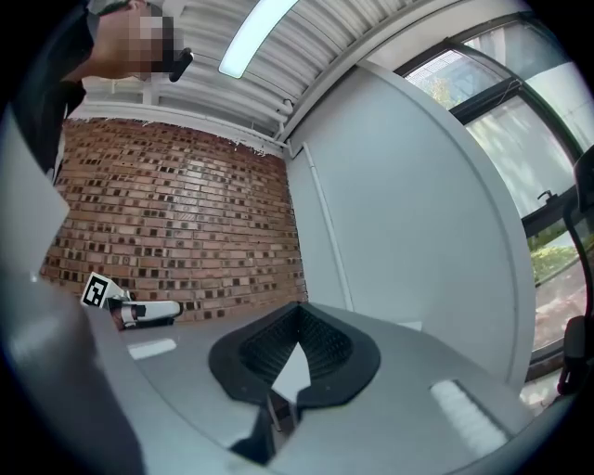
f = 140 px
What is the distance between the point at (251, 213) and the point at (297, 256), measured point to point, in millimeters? 524mm.
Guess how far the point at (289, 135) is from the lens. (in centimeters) 158.3cm.
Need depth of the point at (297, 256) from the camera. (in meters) 1.207m.
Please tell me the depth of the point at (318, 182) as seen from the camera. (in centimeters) 110.9cm.
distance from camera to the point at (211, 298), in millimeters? 700mm.
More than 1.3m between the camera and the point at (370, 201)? No.
